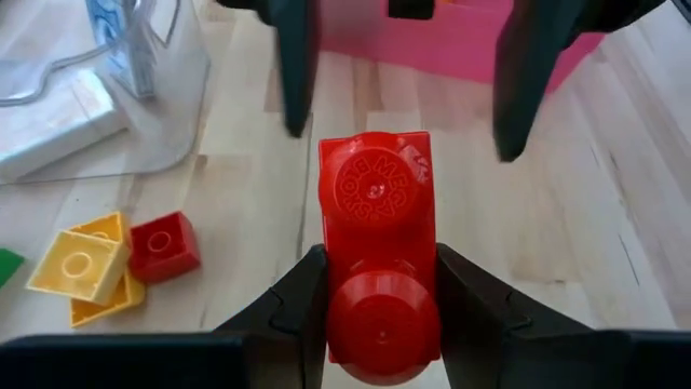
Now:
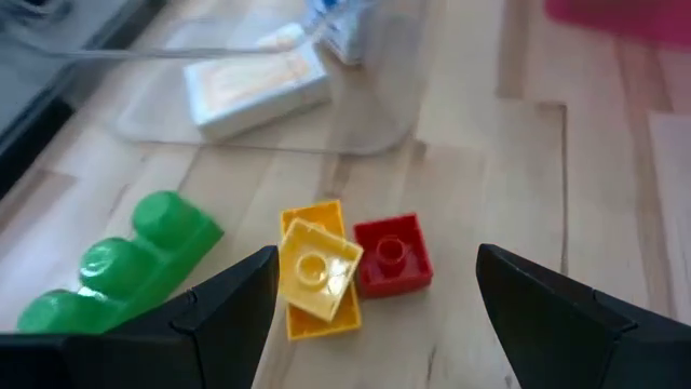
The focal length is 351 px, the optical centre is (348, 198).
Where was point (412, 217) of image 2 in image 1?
[177, 214]
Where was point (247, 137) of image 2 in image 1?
[48, 172]
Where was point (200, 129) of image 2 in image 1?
out of view
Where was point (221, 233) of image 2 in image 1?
[21, 260]
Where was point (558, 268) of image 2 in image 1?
[297, 234]
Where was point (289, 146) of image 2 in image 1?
[89, 174]
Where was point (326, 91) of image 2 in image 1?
[120, 122]
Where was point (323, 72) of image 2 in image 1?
[111, 107]
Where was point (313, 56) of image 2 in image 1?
[104, 93]
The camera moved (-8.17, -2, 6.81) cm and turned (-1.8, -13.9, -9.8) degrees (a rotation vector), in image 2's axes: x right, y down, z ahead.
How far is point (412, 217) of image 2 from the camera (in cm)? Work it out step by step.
Same point in image 1: (177, 214)
Lens distortion: small
With the camera's turn undone = (177, 214) rotated by (1.8, 13.9, 9.8) degrees = (273, 182)
Shift in x = 273 − 412 = -139 px
Pixels from centre = 273 − 348 = -75 px
Depth = (focal length × move right − pixels from centre × move ahead) / shift = (351 × (-8.17) − (-75) × 6.81) / (-139) = (-2867.67 − (-510.75)) / (-139) = -2356.92 / (-139) = 17.0 cm
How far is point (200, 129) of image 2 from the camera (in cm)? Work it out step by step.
Same point in image 1: out of view, so can't triangulate
Depth by eye ≈ 22.4 cm
